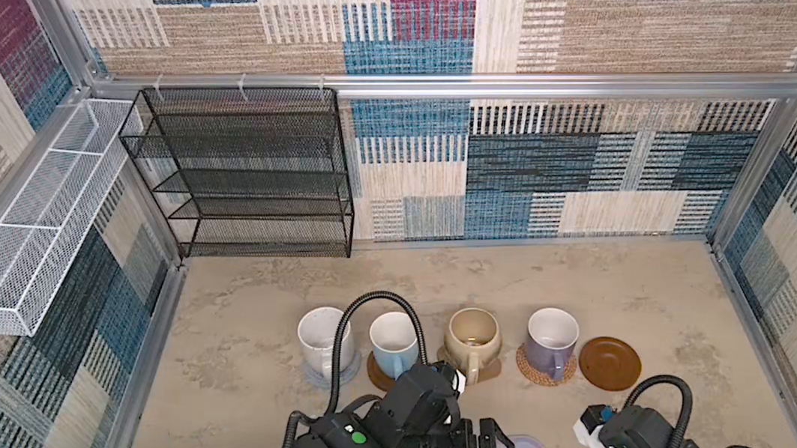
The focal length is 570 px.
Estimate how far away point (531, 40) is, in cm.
92.2
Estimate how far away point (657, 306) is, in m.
1.118
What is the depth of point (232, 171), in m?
1.111
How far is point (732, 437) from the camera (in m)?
0.936
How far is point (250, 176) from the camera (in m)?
1.127
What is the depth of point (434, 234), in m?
1.248
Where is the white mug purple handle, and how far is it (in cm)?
(552, 333), 101.5 cm
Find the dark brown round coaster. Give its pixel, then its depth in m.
(612, 365), 1.029 m
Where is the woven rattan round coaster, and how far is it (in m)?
(537, 376), 1.012 m
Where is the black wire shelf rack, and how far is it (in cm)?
(231, 171), 111.5 cm
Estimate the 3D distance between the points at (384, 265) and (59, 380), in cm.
60.7
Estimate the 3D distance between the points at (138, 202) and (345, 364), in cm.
53.4
